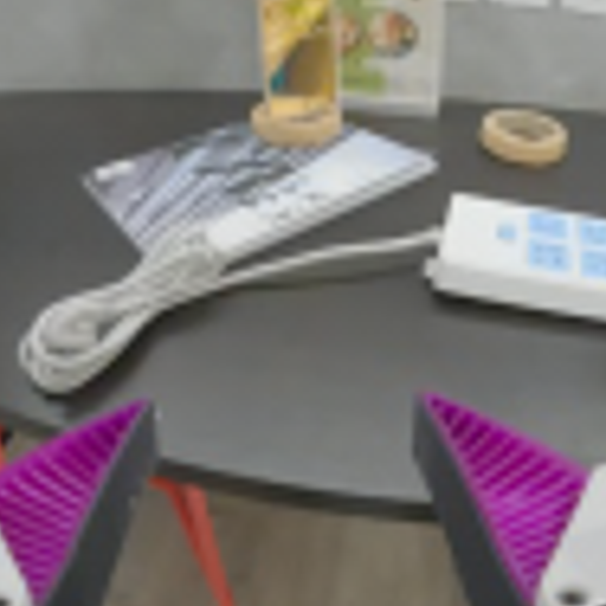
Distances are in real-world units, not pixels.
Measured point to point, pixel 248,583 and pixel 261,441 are 41.3 in apart.
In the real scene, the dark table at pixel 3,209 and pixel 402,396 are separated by 17.5 in, point to point.
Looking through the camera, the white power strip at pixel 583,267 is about 14.6 in away.
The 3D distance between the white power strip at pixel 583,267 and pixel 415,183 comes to 8.6 in.
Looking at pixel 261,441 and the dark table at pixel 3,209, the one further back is the dark table at pixel 3,209.
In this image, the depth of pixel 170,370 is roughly 14.2 in.
